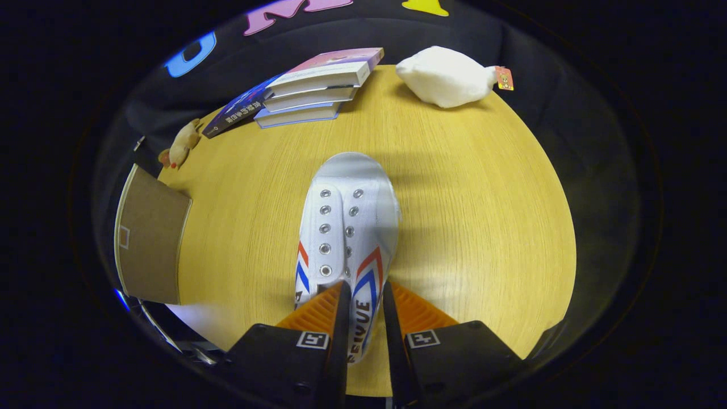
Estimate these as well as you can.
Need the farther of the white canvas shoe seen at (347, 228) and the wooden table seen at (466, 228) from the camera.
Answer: wooden table
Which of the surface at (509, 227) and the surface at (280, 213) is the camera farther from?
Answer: surface at (280, 213)
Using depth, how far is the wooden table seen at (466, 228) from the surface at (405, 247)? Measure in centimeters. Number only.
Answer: 6.9
